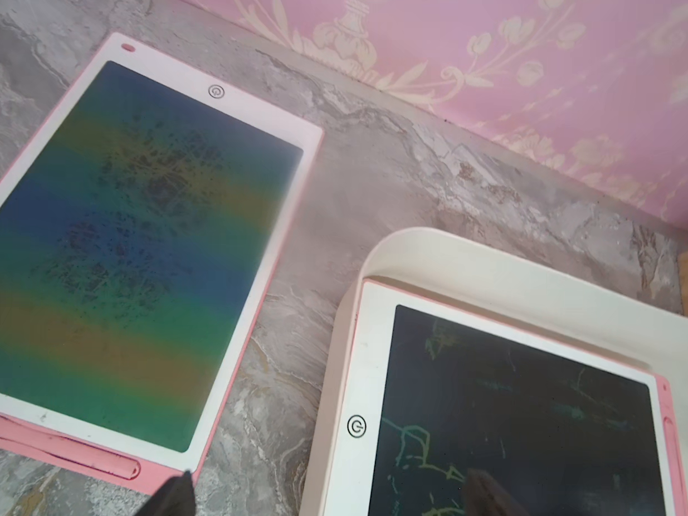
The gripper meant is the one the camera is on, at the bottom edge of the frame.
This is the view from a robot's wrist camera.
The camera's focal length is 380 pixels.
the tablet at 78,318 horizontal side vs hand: left
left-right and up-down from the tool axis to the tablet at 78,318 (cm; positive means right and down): -15.7, 3.9
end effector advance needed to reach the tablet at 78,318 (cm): 13.8
